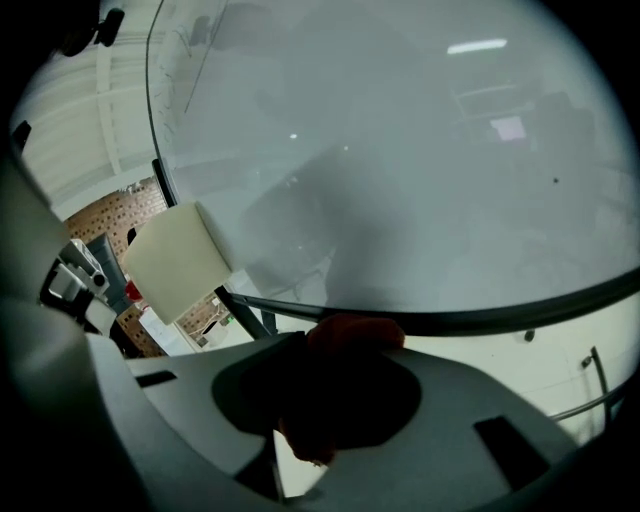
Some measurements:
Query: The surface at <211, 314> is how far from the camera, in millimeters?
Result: Approx. 1841 mm.
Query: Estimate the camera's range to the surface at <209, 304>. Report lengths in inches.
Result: Approx. 72.7 in.
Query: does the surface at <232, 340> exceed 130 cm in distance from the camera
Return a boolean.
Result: True
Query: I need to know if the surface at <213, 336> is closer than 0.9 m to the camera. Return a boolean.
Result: False
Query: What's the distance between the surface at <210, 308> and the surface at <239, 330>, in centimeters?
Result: Approx. 53.8 cm.
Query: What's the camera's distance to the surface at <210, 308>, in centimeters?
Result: Approx. 185.0 cm.
